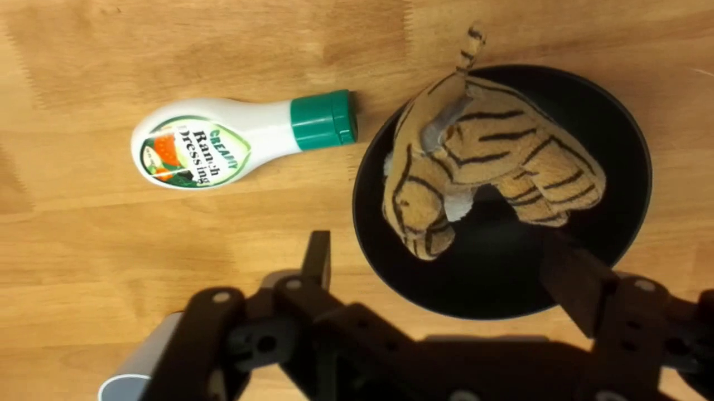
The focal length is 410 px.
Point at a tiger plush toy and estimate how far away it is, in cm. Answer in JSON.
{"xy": [477, 138], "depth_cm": 17.6}
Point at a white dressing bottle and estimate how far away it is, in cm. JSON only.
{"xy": [204, 140], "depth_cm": 26.0}
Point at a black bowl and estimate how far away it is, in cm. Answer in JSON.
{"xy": [477, 284], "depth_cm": 28.6}
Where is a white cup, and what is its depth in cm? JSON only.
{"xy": [142, 365], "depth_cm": 32.0}
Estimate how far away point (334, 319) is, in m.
0.093
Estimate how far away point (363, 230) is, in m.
0.249
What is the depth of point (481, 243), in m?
0.305
